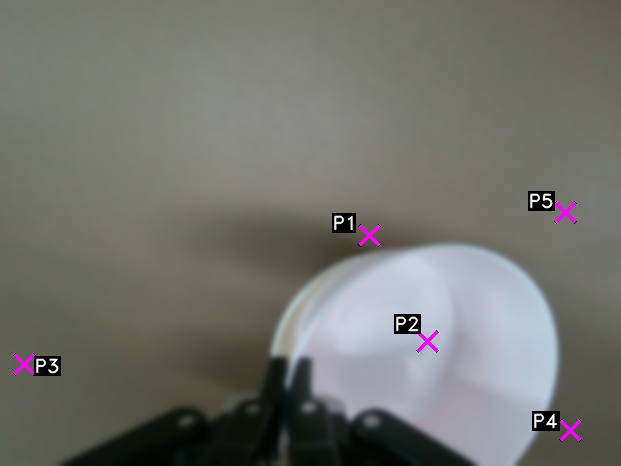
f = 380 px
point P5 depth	9 inches.
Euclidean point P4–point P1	8 inches.
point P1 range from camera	9 inches.
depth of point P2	8 inches.
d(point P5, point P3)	14 inches.
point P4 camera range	10 inches.
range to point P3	10 inches.
